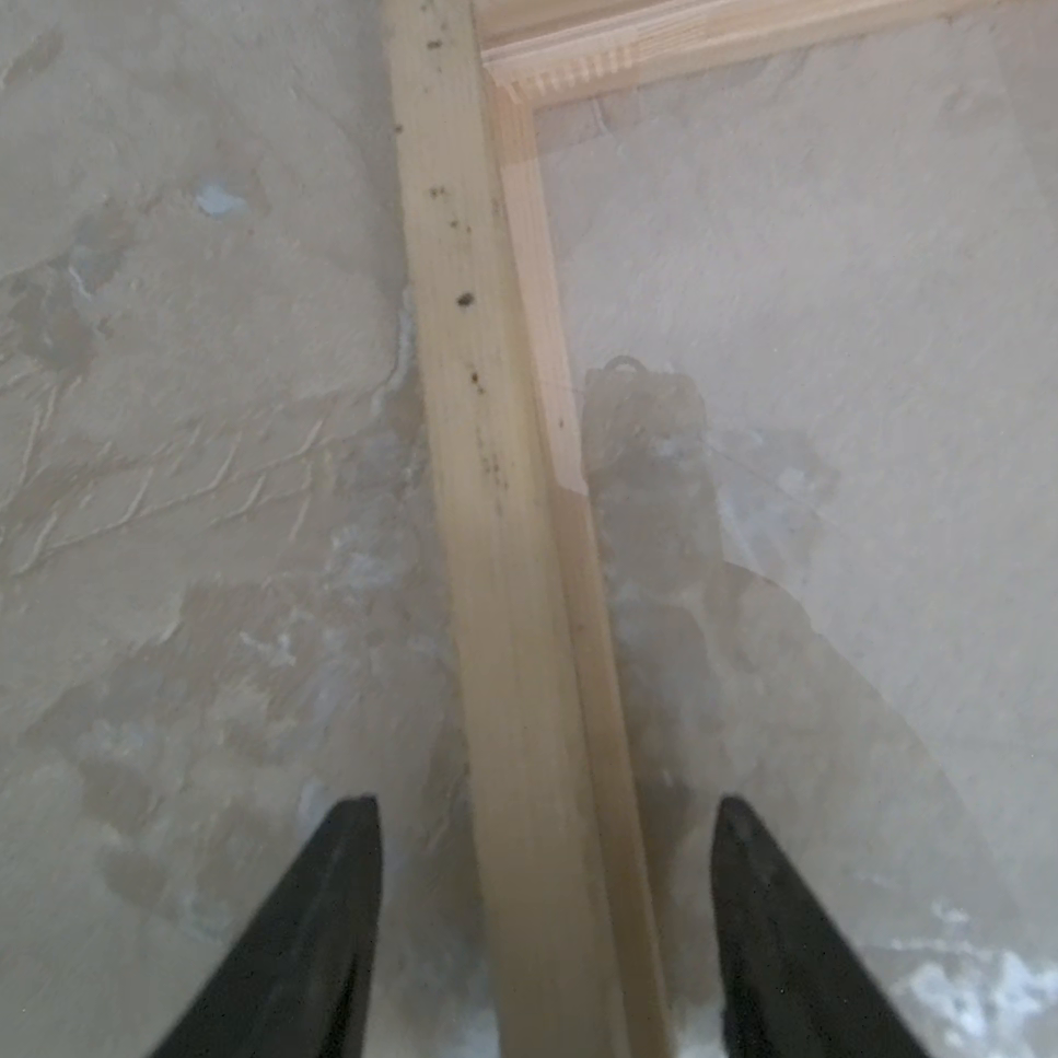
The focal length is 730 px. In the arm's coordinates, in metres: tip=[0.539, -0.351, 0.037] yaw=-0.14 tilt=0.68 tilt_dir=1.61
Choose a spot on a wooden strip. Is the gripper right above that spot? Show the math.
Wooden strip: pixel (523, 710)
Going straight down, the gripper lands at: (531, 846)
Offset right in the picture ≈ 0.000 m
Offset up in the picture ≈ 0.016 m
Picture right, in the arm's axes = (cos(yaw), sin(yaw)) = (cos(-0.14), sin(-0.14)) = (0.990, -0.140)
Picture up, in the arm's axes = (-sin(yaw), cos(yaw)) = (0.140, 0.990)
Move = offset right × picture right + offset up × picture up = 0.000 × (0.990, -0.140) + 0.016 × (0.140, 0.990) = (0.002, 0.016) m
Goal = tip + move = (0.539, -0.351) + (0.002, 0.016) = (0.541, -0.335) m
Length of the move = √(0.002² + 0.016²) = 0.016 m
Lined up (within 0.02 m)? 0.016 < 0.02, so yes
